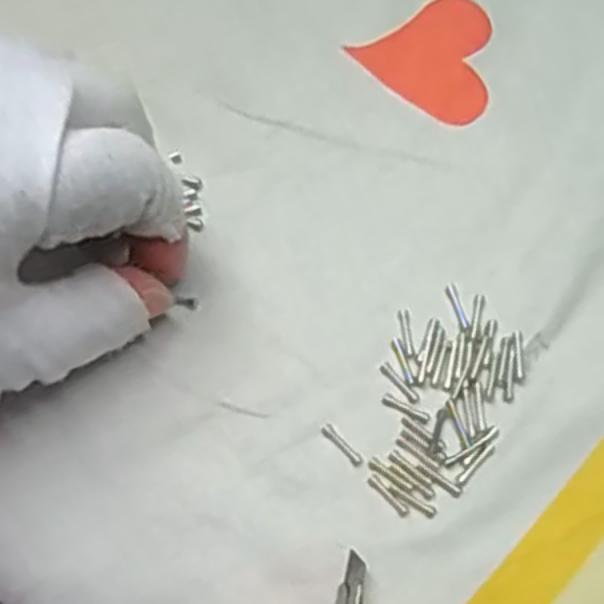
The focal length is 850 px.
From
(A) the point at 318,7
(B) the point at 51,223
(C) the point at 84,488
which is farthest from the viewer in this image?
(A) the point at 318,7

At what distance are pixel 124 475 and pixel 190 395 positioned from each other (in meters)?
0.029

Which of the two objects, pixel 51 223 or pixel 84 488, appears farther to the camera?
pixel 84 488

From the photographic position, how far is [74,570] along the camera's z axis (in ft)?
0.763

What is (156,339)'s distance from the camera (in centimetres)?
25.8

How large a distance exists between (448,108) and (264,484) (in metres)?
0.134

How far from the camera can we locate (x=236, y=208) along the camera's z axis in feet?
0.899

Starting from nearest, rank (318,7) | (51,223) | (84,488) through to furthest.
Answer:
(51,223)
(84,488)
(318,7)

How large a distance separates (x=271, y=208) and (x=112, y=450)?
87mm

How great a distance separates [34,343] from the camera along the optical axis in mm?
217

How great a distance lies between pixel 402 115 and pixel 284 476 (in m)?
0.122

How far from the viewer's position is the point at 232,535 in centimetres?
23.4

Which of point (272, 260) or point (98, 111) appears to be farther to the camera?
point (272, 260)

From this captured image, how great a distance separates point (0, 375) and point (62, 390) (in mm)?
38

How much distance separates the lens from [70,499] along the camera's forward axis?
24.0 centimetres

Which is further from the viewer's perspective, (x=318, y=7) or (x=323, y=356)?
(x=318, y=7)

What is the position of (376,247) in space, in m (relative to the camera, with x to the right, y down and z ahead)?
(0.023, -0.016, 0.264)

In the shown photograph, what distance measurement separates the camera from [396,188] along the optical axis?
0.271 metres

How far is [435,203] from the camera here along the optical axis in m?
0.267

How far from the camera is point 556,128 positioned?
0.897 feet

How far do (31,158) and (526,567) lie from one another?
158mm

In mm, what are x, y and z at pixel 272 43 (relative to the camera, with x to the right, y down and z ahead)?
(-8, -82, 294)

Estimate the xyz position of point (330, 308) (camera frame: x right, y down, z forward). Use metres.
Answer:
(0.009, 0.002, 0.257)
